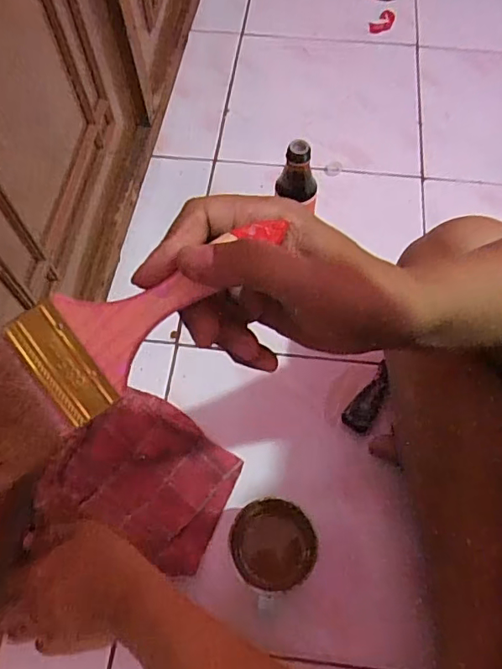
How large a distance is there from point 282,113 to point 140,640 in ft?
2.405

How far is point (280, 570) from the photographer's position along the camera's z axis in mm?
464

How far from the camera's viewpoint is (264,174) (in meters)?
0.778

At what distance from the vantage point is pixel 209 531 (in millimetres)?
533

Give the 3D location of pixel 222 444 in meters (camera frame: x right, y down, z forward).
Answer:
(-0.030, 0.118, 0.570)

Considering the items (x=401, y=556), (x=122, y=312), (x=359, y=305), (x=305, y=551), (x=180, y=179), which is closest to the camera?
(x=122, y=312)

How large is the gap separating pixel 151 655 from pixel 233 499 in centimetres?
19.2

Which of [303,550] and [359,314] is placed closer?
[359,314]

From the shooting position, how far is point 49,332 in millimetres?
240

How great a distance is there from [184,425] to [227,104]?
527 mm

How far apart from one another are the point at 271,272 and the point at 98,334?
8.5cm

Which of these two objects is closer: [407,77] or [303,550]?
[303,550]

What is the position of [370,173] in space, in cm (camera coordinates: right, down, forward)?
(17.9, -24.1, 77.1)

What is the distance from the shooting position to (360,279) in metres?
0.259

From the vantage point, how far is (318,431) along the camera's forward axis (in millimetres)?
587

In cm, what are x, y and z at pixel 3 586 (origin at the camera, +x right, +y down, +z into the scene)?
(-21.0, 21.4, 45.9)

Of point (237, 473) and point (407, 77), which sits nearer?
point (237, 473)

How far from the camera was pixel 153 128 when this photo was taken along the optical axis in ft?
2.513

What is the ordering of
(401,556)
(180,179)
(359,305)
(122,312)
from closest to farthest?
(122,312) → (359,305) → (401,556) → (180,179)

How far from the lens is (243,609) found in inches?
20.09

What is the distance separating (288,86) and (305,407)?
54.9cm

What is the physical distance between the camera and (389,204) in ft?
2.479

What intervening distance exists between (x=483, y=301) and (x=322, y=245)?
12.2 centimetres
